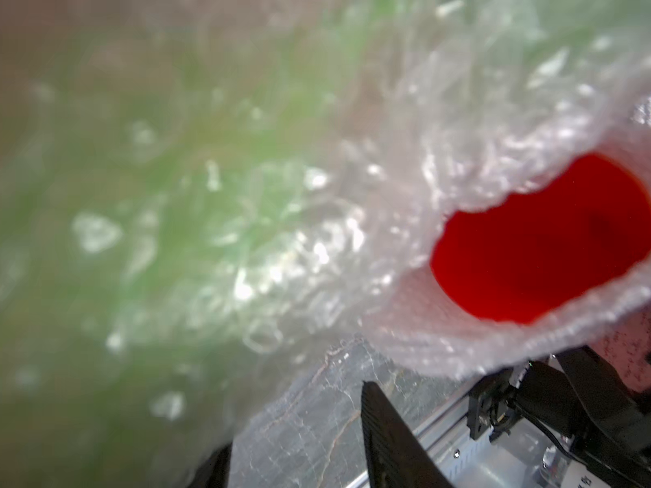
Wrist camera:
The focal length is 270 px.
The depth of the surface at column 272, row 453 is 0.175 m.
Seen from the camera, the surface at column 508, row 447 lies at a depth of 0.460 m.
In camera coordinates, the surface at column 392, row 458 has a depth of 0.068 m.
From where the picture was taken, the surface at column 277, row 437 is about 0.174 m away.
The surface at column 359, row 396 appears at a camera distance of 0.215 m.
